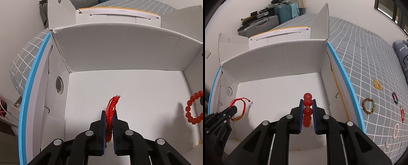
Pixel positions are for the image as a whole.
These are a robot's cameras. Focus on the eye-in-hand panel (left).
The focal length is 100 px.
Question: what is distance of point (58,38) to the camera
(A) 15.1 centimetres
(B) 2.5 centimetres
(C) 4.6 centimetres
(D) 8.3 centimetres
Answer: A

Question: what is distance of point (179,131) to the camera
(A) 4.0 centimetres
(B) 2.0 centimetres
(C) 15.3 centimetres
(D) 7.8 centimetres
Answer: C

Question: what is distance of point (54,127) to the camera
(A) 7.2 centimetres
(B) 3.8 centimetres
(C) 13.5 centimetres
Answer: C

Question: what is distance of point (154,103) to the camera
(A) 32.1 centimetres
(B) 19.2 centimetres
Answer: B

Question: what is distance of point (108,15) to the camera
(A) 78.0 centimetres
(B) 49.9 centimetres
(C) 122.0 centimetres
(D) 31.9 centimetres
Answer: D

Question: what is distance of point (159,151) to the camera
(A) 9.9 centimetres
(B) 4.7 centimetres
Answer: B

